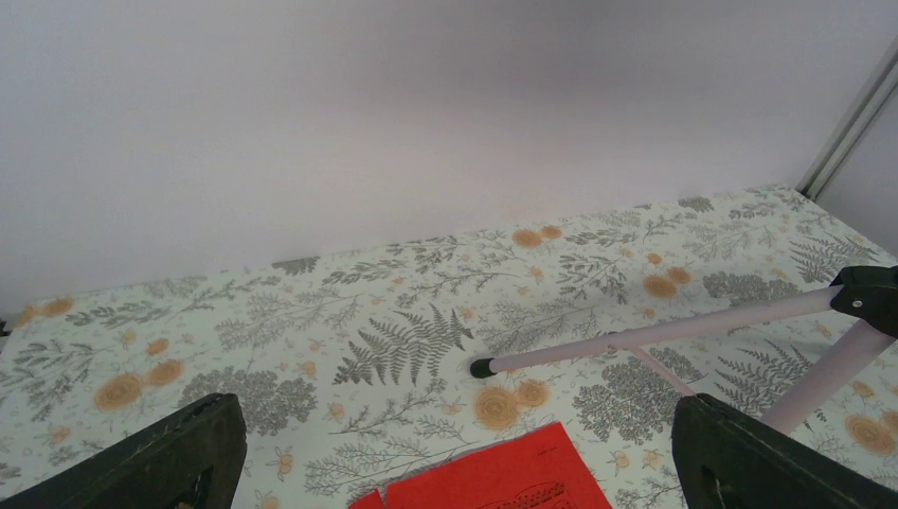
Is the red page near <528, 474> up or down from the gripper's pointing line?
Down
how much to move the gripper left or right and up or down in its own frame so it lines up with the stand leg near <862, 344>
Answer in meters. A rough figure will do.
Right: 0.24 m, down: 0.09 m
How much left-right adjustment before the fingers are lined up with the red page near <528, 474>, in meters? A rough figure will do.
Right: 0.06 m
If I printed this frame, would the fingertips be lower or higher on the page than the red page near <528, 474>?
Higher
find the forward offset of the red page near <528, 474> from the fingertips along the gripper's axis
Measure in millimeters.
About 208 mm
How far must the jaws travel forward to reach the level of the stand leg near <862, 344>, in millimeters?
About 150 mm
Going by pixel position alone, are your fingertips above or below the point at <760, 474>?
Above
